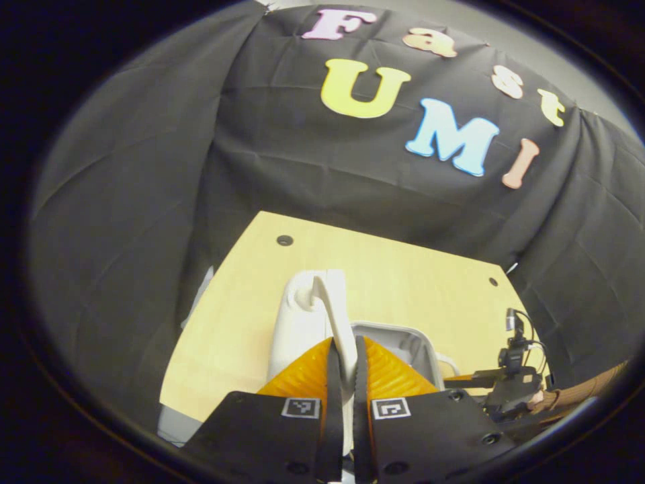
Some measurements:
Operator: How far is it from the spot at column 490, row 115 over to the spot at column 455, row 238? (Unit: cm)
Robot: About 80.1 centimetres.
Operator: From where this photo was taken, how far away is the spot at column 210, row 124? (Unit: cm)
Robot: About 85.8 centimetres.
Operator: Is the distance from the camera to the spot at column 486, row 232 smaller than the distance from the camera to the spot at column 490, row 115? (Y/N)
Robot: N.
Operator: 150 centimetres: is the spot at column 209, row 108 farther than that from the camera? (Y/N)
Robot: N.
